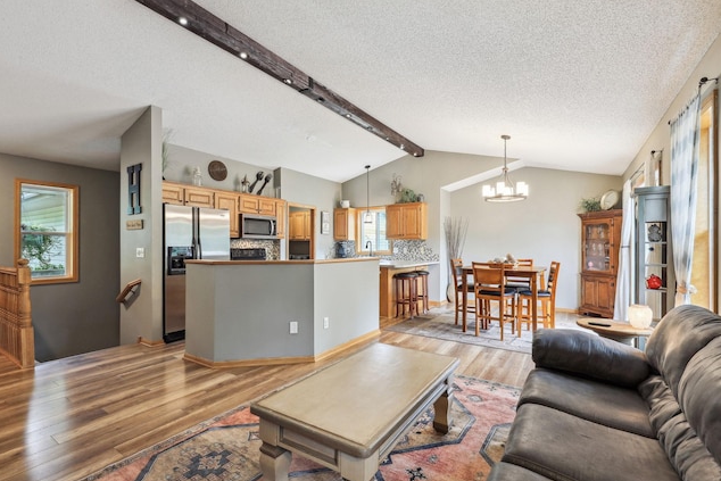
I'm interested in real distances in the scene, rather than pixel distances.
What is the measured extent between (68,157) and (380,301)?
4.99 meters

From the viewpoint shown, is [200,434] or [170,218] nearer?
[200,434]

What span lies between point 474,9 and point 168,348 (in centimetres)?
441

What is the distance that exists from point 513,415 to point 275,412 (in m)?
1.78

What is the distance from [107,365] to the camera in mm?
3510

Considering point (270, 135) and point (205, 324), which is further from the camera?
point (270, 135)

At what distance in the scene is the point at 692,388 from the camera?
1307 millimetres

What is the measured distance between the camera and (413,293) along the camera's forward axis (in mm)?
5913

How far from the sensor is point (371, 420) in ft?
5.14

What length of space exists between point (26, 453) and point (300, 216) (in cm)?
594

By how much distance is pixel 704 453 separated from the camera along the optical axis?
3.71 ft

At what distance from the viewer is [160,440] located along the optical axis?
86.4 inches

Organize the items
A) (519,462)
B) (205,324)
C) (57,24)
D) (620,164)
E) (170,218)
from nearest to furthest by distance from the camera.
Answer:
(519,462) < (57,24) < (205,324) < (170,218) < (620,164)

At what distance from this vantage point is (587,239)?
595cm

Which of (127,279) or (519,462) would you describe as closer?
(519,462)

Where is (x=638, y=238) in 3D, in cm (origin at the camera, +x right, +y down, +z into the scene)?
(230, -2, 297)

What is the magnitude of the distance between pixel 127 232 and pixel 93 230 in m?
1.46

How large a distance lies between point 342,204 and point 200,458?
643cm

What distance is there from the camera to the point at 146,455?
6.68ft

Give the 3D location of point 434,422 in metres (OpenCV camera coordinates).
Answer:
(0.48, 1.18, 2.31)

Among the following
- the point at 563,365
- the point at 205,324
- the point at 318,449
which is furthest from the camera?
the point at 205,324

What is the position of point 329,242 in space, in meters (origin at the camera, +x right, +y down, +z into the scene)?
(-0.70, 0.05, 7.99)

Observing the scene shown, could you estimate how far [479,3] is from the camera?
221 cm
